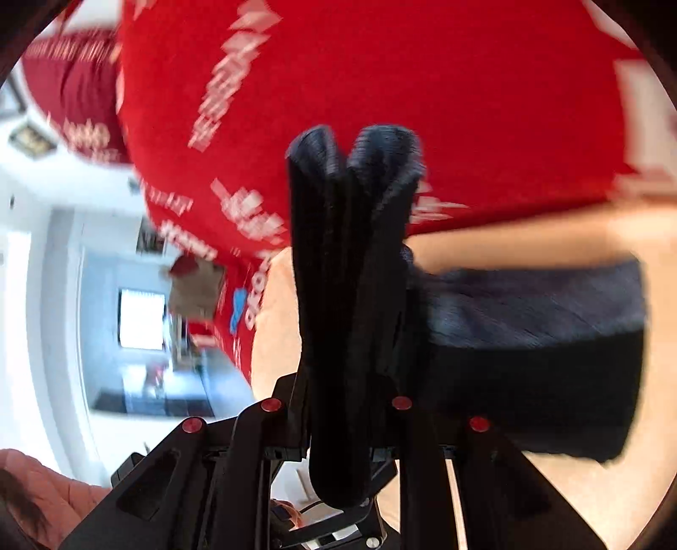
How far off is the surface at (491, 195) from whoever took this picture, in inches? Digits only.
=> 8.0
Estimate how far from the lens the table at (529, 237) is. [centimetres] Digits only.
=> 21.6
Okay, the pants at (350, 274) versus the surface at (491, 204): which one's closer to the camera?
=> pants at (350, 274)
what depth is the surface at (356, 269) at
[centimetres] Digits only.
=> 7.9
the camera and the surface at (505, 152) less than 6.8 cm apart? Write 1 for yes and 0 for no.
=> 0
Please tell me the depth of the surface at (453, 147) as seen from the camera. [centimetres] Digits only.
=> 16.9
